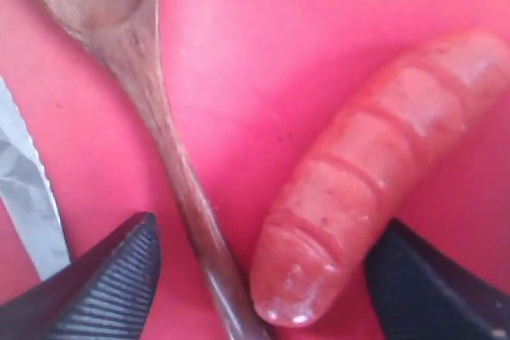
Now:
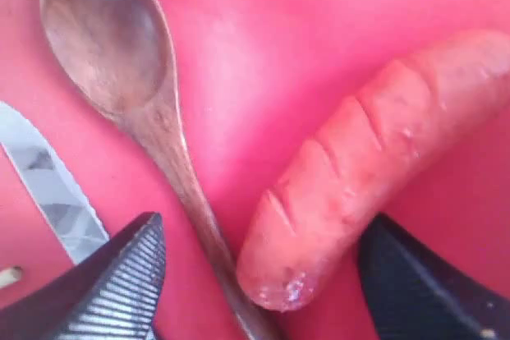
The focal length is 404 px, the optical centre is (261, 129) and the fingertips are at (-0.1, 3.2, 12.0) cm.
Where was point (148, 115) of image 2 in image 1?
[121, 37]
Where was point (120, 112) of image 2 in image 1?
[89, 32]
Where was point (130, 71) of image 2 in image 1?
out of view
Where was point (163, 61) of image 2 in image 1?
out of view
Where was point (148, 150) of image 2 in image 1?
[118, 77]
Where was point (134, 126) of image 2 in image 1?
[104, 49]
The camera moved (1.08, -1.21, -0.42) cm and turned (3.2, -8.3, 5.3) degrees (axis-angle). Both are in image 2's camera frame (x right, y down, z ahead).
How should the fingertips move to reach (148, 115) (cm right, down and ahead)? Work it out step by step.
In image 1: (121, 37)
Lens distortion: small
Corrected for the turn = (121, 37) rotated by (-3.2, 8.3, -5.3) degrees = (178, 74)
Shift in y = 74 - 115 = -41 px
Pixels from centre = 74 - 129 = -55 px
Depth = (focal length * move down - pixels from centre * move ahead) / shift = (404 * (-1.21) - (-55) * (-0.42)) / (-41) = (-488.84 - 23.1) / (-41) = -511.94 / (-41) = 12.5 cm
Right of the camera = (x - centre x) * depth / focal length = (148 - 261) * 12.5 / 404 = -3.5 cm
Down from the camera = (y - centre y) * depth / focal length = (115 - 129) * 12.5 / 404 = -0.4 cm
Offset = (right, down, depth) - fingertips = (-3.5, -0.4, 12.5) - (-0.1, 3.2, 12.0) = (-3.4, -3.6, 0.5) cm
Would the fingertips close on that exact spot? no
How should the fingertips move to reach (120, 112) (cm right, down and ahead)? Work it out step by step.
In image 1: (89, 32)
Lens distortion: small
Corrected for the turn = (89, 32) rotated by (-3.2, 8.3, -5.3) degrees = (149, 72)
Shift in y = 72 - 112 = -40 px
Pixels from centre = 72 - 129 = -57 px
Depth = (focal length * move down - pixels from centre * move ahead) / shift = (404 * (-1.21) - (-57) * (-0.42)) / (-40) = (-488.84 - 23.94) / (-40) = -512.78 / (-40) = 12.8 cm
Right of the camera = (x - centre x) * depth / focal length = (120 - 261) * 12.8 / 404 = -4.5 cm
Down from the camera = (y - centre y) * depth / focal length = (112 - 129) * 12.8 / 404 = -0.5 cm
Offset = (right, down, depth) - fingertips = (-4.5, -0.5, 12.8) - (-0.1, 3.2, 12.0) = (-4.4, -3.7, 0.8) cm
Would the fingertips close on that exact spot? no
